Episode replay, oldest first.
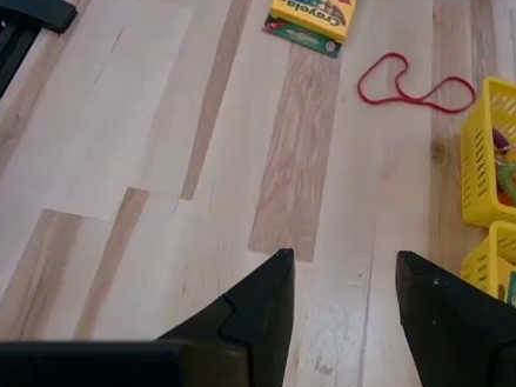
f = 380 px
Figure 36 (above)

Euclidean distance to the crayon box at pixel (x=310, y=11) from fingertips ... 12 inches.
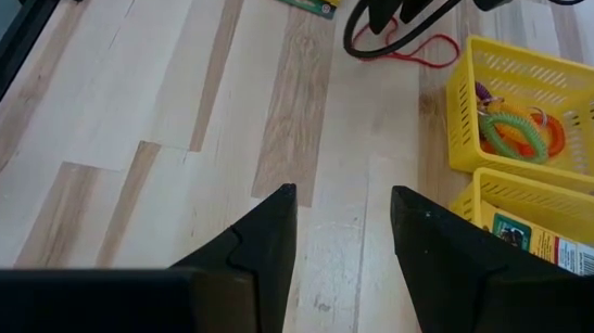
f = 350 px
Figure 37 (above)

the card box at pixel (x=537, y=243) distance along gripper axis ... 5 inches.
